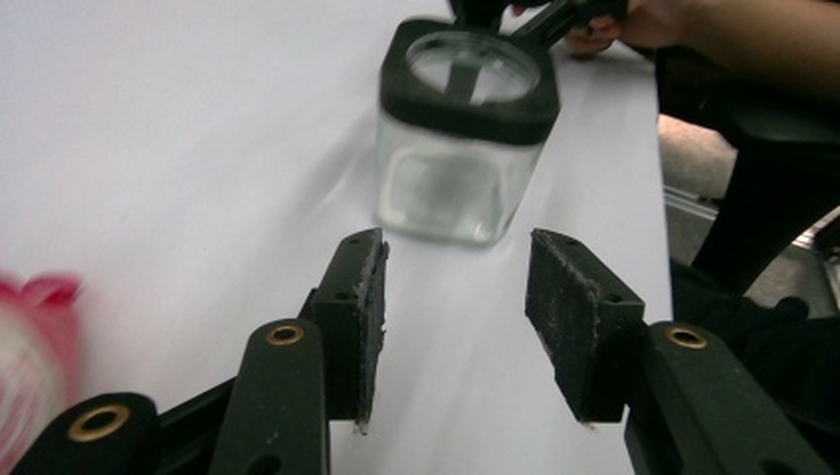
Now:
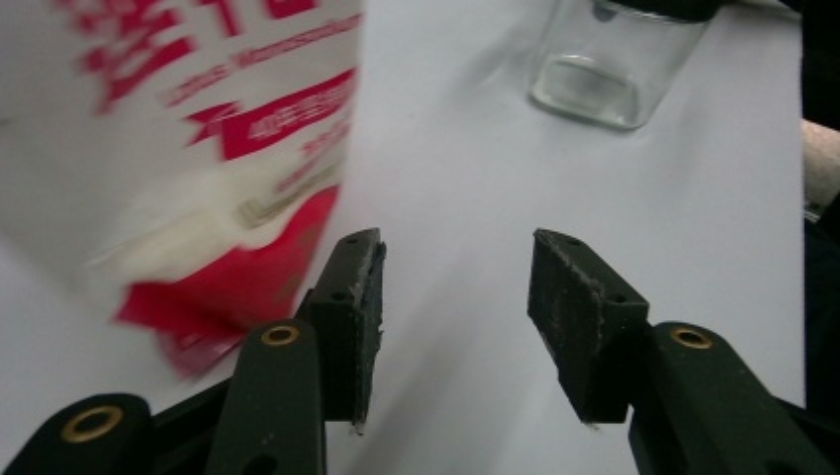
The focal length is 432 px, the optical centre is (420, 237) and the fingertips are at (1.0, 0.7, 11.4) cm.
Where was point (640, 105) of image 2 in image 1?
[502, 206]
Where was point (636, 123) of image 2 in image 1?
[496, 235]
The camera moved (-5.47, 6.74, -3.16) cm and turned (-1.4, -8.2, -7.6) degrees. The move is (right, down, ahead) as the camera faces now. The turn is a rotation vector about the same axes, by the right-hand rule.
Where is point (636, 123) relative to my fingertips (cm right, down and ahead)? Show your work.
Match in image 1: (496, 235)
Lens distortion: small
With the camera's turn undone = (496, 235) rotated by (1.4, 8.2, 7.6) degrees = (562, 239)
Disparity in y = 239 − 123 = 116 px
Pixels from centre = 239 − 237 = 2 px
Depth = (focal length × move down − pixels from centre × move ahead) / disparity = (432 × 6.74 − 2 × (-3.16)) / 116 = (2911.68 − (-6.32)) / 116 = 2918 / 116 = 25.2 cm
Right of the camera ≈ 12.8 cm
Down from the camera ≈ -6.7 cm
From the fingertips = (right, down, depth) − fingertips = (12.8, -6.7, 25.2) − (1.0, 0.7, 11.4) = (11.8, -7.4, 13.8) cm
Would closing now pinch that exact spot? no
